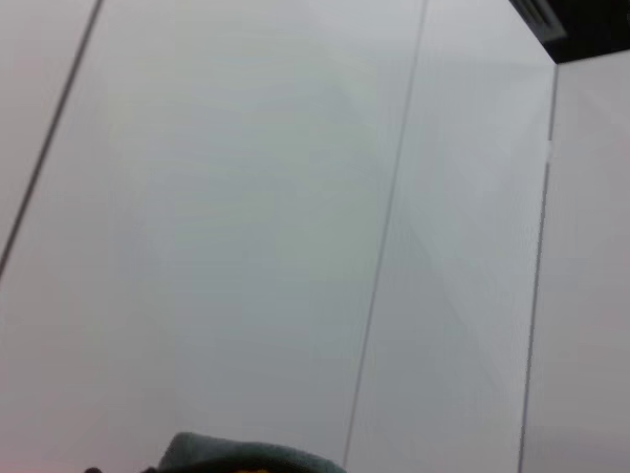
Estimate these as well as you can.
What's the distance to the point at <257, 273> from the camera position? Round it. 0.59 m.
depth from camera for the point at <561, 218>
Round it. 1.13 m.
Give me the depth of the point at <581, 418>. Round it. 0.95 m.
How far is the point at <574, 112> from me, looking through this camera? Round it. 1.21 m.
is the point at <586, 116> closer than 2 m to the camera Yes.
Please tell me the depth of the point at <610, 115> as seen from the camera. Round it. 1.17 m.
Taking depth into account, what's the distance between the point at <561, 218> and the point at <586, 116>? Round it. 0.21 m.
